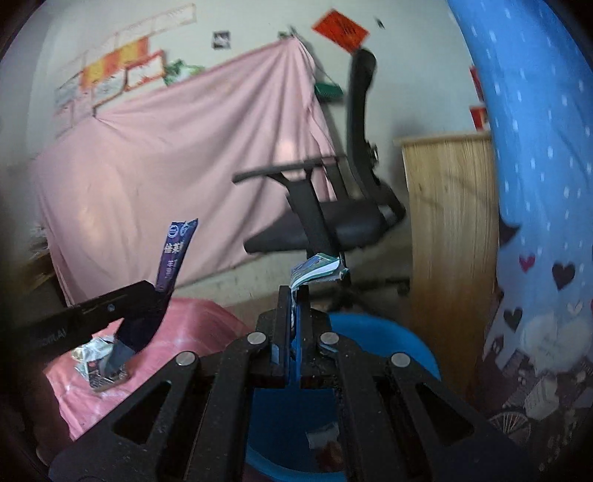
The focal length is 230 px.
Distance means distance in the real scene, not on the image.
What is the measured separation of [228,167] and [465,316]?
1157 mm

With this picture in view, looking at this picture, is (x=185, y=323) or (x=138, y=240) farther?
(x=138, y=240)

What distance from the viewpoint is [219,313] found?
39.5 cm

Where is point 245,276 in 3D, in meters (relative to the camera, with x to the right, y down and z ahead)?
(-0.273, 0.229, 1.282)

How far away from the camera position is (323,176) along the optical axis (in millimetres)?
1186

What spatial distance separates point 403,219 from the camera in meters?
0.69

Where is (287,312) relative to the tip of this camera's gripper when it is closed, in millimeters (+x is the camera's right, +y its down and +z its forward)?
(-4, -4, -36)

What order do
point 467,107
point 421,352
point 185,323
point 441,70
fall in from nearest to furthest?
point 421,352, point 185,323, point 441,70, point 467,107

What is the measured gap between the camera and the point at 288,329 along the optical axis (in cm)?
8.4

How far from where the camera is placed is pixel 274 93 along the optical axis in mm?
1026

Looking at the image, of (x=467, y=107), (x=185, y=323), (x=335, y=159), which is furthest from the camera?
(x=467, y=107)

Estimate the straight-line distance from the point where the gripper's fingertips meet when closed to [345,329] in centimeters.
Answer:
23.9

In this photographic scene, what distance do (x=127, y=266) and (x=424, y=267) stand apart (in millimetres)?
1417

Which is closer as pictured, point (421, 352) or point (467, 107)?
point (421, 352)

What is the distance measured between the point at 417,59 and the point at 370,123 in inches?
33.04

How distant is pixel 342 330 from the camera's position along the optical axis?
0.33m

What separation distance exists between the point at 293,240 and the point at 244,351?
56.9 cm

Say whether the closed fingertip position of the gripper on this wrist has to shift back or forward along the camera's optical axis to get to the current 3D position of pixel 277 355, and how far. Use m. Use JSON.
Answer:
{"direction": "back", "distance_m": 0.059}

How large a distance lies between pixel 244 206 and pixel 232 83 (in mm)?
679

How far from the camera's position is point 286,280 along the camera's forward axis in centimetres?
134.4

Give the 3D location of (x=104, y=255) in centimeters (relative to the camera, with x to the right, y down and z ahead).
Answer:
(-109.8, 11.1, 99.0)

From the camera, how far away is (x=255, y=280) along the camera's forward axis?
1.30 m

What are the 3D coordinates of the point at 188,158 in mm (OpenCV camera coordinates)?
(-535, -397, 1029)

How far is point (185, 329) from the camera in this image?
295 mm

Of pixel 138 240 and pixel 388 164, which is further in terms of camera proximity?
pixel 388 164

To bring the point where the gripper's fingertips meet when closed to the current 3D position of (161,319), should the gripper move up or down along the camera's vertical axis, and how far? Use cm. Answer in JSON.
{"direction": "down", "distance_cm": 2.4}

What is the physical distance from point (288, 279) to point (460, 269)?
101.4 centimetres
